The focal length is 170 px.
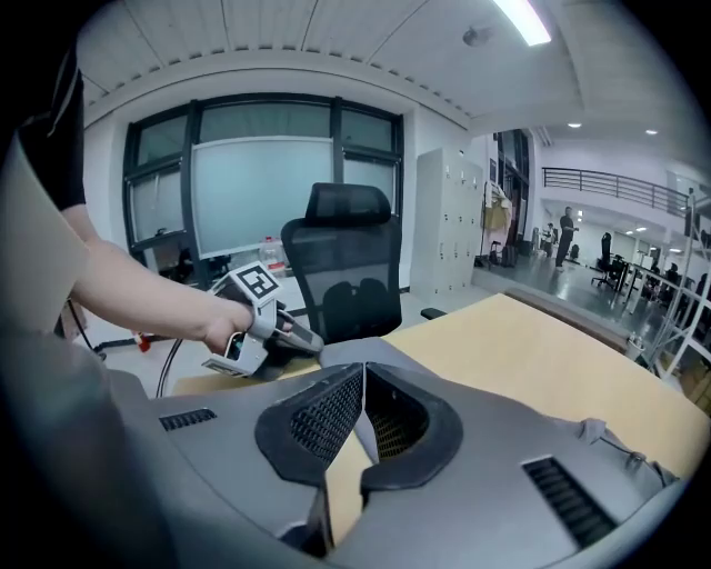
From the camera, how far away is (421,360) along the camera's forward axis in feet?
0.990

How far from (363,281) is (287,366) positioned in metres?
0.482

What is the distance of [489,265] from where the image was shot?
2770 millimetres

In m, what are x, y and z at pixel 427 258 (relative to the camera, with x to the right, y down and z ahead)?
(0.767, -0.307, 1.969)

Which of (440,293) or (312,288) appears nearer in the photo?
(312,288)

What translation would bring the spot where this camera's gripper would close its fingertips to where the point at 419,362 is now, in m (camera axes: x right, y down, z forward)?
(0.113, 0.100, 0.191)

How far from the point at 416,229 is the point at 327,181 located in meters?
1.256

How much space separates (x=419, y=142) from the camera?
5.652ft

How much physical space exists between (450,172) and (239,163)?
2.299m

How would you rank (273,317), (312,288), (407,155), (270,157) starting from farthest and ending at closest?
(407,155) → (270,157) → (312,288) → (273,317)

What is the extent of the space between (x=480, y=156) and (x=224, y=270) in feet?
14.104

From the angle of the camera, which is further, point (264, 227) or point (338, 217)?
point (264, 227)

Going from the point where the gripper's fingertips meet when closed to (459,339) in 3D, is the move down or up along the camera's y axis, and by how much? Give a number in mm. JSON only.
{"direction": "down", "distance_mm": 77}

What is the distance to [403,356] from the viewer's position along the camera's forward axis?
30.0 cm

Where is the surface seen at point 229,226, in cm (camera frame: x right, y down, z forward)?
(-149.1, -63.5, 151.2)

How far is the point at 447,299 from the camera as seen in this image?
84.37 inches

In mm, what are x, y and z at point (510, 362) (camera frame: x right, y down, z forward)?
(304, 165, 264)

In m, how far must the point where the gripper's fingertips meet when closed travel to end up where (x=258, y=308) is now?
0.161

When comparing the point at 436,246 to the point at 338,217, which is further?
the point at 436,246

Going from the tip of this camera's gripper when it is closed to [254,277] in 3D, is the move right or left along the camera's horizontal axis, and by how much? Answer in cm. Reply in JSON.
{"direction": "left", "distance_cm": 15.3}

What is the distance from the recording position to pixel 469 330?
1.235 ft

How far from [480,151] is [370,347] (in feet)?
12.348

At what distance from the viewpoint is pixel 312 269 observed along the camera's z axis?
0.608 meters

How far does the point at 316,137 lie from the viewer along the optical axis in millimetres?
1563

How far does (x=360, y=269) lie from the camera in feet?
2.287

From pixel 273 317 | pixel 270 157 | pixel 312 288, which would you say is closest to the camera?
pixel 273 317

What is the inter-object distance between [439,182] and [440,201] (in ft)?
0.688
